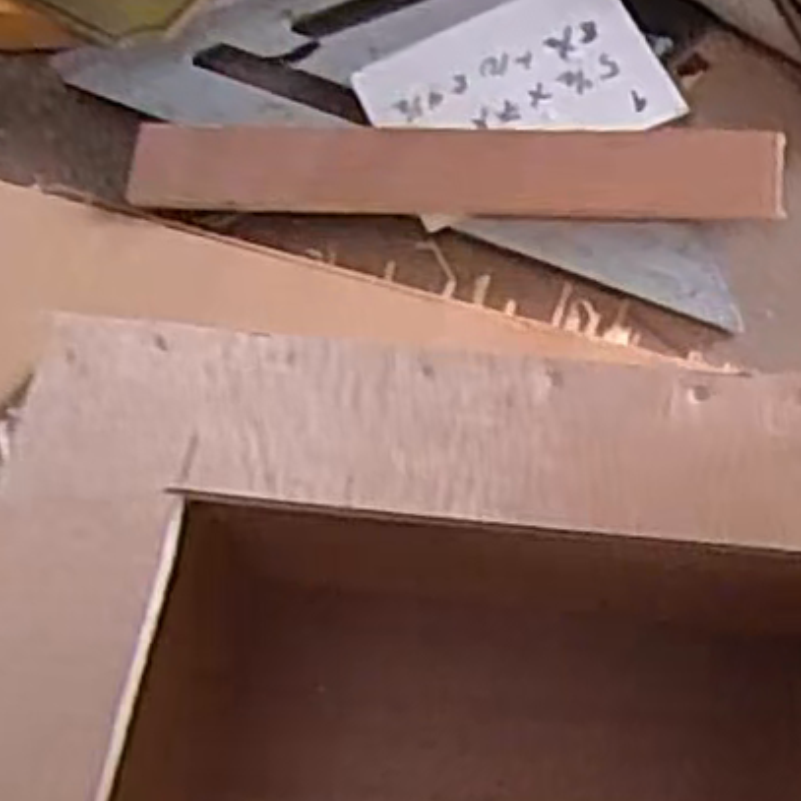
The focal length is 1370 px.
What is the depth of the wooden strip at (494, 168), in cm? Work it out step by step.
Endpoints: (128, 172), (784, 176)
Physical size ≈ 21.5 cm
Apparent size = sqrt((784 - 128)^2 + (176 - 172)^2) = 656 px
Depth = focal length * physical size / apparent size = 1370 * 21.5 / 656 = 44.9 cm
